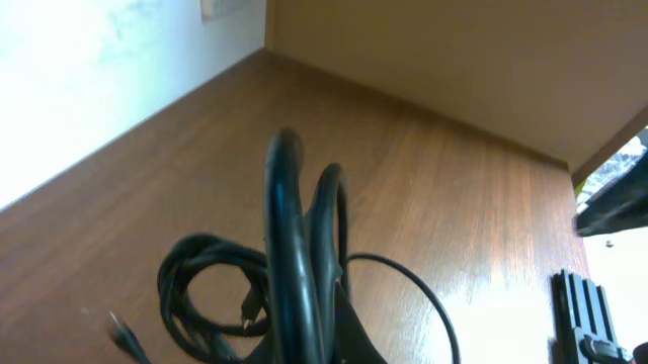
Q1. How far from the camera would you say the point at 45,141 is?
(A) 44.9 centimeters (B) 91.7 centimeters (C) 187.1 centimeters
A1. A

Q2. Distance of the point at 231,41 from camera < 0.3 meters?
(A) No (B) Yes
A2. A

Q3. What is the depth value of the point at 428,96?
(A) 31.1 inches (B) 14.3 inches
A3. A

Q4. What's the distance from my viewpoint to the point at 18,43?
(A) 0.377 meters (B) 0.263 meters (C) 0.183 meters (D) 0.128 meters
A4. A

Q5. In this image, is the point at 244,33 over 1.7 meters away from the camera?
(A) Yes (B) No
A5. B

